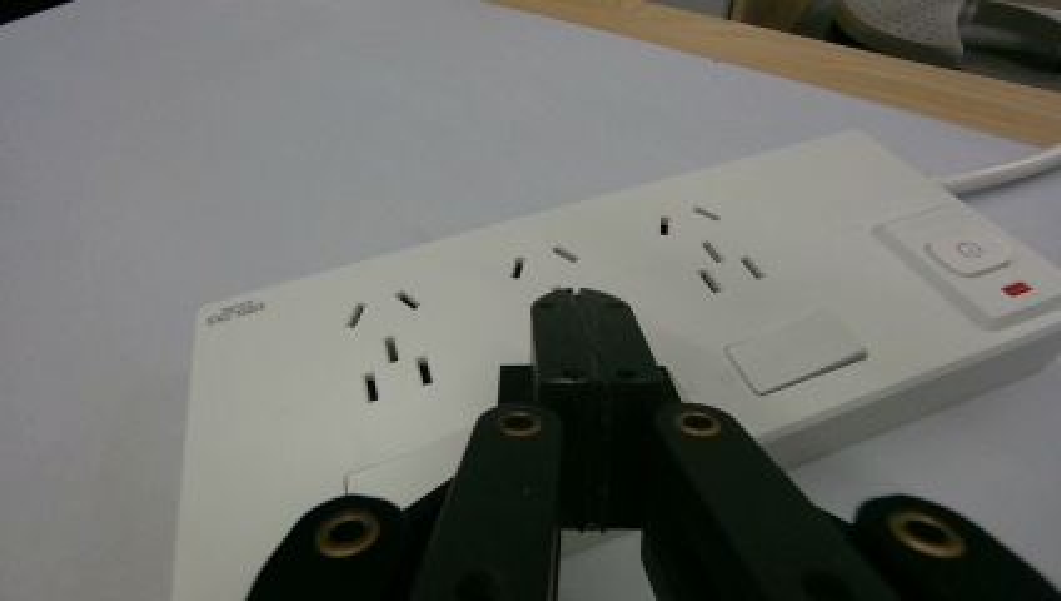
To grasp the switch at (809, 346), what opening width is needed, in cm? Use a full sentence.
For the switch at (809, 346), the width is 1.4 centimeters.
